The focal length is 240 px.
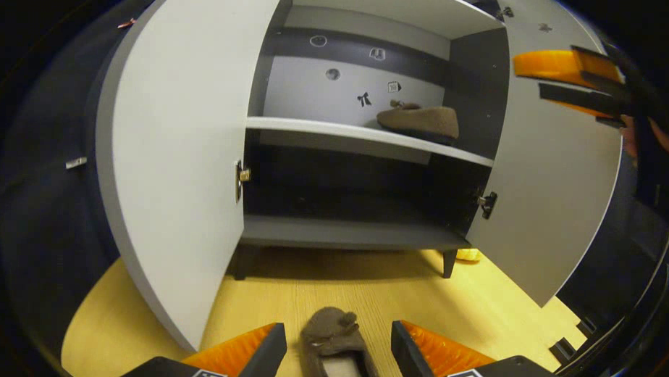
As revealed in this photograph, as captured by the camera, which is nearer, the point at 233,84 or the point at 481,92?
the point at 233,84

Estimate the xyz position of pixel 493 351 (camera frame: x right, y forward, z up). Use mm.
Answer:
(290, 239, -318)

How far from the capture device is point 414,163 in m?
0.657

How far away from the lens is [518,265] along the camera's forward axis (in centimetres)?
27.5

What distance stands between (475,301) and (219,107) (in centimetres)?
59.1

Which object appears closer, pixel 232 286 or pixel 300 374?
pixel 300 374

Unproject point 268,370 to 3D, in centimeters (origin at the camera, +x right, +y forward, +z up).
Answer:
(-3.9, 8.7, -11.3)

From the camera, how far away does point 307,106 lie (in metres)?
0.561

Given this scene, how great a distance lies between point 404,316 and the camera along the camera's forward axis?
0.339 meters

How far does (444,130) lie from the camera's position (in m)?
0.382

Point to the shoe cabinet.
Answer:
[355, 233]

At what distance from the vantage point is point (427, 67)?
1.759ft

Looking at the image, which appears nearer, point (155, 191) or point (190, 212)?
point (155, 191)

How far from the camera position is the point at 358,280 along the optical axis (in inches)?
16.91

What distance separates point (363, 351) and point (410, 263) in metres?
0.325

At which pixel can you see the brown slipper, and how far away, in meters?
(341, 369), 0.207 meters

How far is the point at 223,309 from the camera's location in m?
0.300

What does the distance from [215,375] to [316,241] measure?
30.3 centimetres

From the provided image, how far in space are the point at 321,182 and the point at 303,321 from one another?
422 mm
